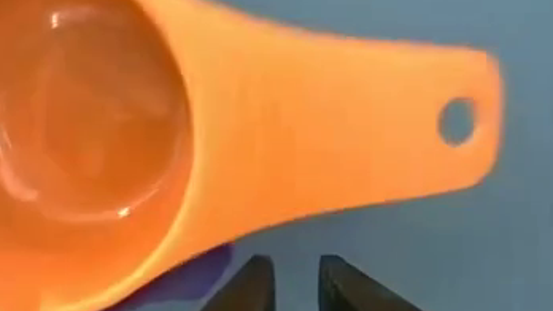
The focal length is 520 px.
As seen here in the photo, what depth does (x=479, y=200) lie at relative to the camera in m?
0.154

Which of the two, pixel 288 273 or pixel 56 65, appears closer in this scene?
pixel 56 65

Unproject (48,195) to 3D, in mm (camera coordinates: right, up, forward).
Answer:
(-55, -10, 122)

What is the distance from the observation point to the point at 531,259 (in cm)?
15.7

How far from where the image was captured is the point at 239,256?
0.158m

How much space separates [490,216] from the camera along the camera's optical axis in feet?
0.508

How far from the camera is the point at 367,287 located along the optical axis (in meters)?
0.087

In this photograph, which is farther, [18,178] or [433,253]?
[433,253]

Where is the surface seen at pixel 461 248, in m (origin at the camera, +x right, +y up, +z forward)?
(0.056, -0.028, 0.157)

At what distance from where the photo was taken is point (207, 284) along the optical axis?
0.521ft

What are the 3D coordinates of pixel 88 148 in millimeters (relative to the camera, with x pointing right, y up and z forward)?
(-46, 2, 123)

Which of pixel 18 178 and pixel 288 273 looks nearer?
pixel 18 178

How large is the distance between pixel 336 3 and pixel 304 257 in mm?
75

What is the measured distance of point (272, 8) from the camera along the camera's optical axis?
144 mm

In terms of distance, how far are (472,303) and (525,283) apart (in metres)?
0.017

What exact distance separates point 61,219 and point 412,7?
10.8cm

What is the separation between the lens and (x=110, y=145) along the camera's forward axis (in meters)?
0.124

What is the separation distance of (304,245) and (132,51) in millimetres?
76

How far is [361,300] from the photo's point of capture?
0.081 metres
